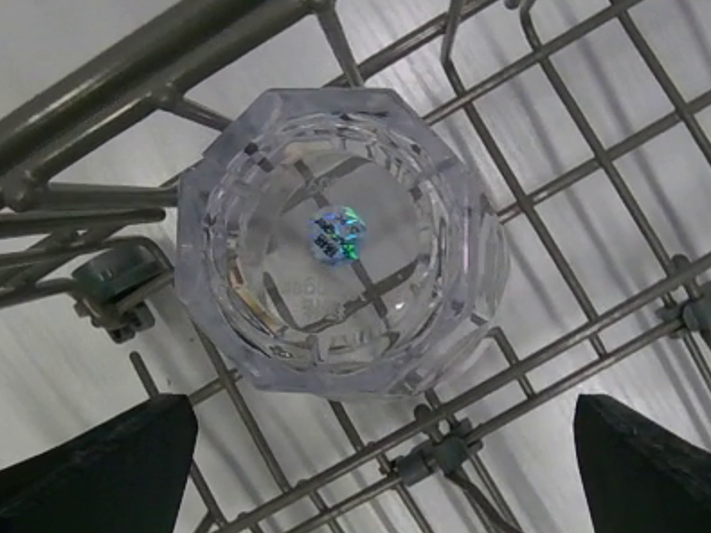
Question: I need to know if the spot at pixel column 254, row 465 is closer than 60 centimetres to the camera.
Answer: yes

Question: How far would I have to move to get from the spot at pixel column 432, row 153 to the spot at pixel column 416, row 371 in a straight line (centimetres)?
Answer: Roughly 4.6 centimetres in a straight line.

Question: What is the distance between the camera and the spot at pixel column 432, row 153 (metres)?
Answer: That's 0.149 metres.

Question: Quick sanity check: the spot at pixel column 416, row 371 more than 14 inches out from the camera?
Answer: no

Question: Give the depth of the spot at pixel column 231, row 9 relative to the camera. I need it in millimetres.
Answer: Maybe 76 millimetres.

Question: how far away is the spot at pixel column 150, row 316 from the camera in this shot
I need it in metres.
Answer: 0.267 metres or so.

